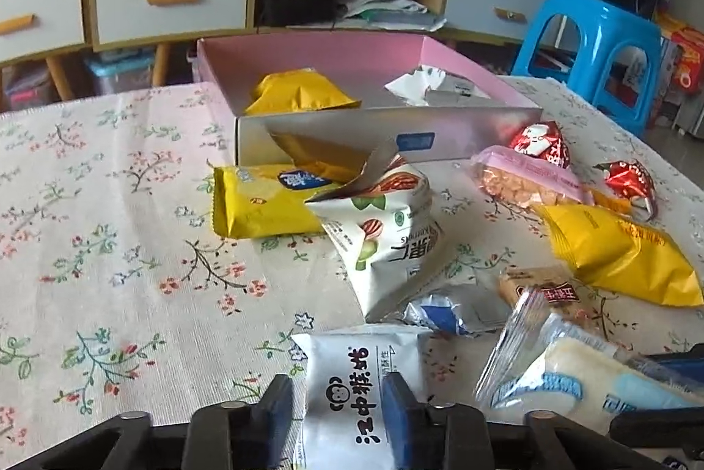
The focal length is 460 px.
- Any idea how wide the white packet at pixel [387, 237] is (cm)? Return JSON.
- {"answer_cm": 5.1}
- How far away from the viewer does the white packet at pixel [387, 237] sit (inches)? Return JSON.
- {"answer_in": 8.0}
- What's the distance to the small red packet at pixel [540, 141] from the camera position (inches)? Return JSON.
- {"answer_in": 12.6}
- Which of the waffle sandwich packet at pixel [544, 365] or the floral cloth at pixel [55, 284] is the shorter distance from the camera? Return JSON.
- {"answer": "waffle sandwich packet"}
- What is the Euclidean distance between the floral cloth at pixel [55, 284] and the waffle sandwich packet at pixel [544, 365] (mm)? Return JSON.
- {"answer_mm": 234}
